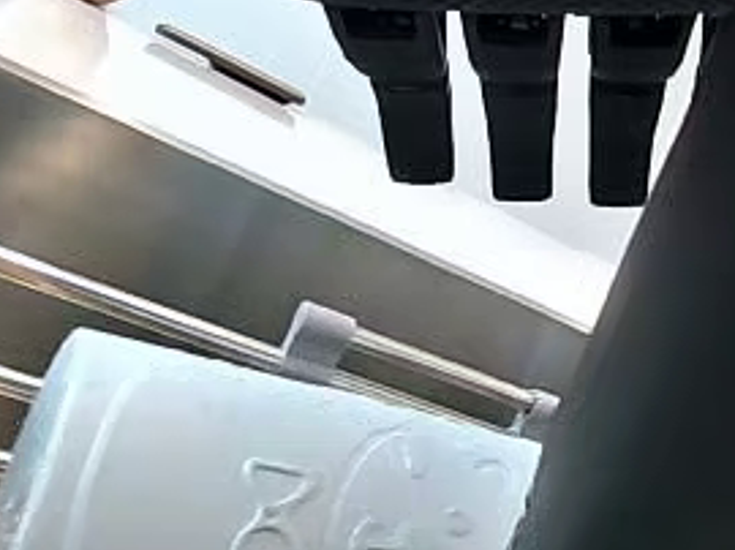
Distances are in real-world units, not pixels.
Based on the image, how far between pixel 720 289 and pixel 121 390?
0.098 meters

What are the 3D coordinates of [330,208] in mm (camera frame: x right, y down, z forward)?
(-15, -32, 395)

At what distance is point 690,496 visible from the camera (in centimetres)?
5.8

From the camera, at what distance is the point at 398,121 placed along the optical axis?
5.70 inches

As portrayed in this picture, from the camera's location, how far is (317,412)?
0.114 m

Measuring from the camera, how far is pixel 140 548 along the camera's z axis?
0.384 feet

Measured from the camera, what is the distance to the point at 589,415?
68 mm

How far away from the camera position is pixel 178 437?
0.119 metres

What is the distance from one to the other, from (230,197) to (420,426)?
27.5cm

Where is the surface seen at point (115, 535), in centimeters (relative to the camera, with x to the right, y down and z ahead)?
(-3.0, 3.3, 11.7)

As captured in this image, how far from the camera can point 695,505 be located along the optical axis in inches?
2.26

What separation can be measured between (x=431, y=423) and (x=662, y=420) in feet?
0.208

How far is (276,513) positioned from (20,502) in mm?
32

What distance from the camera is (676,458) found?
0.058m

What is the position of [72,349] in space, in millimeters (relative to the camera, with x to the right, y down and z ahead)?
(-42, 11, 138)

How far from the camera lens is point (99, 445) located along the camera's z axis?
118mm
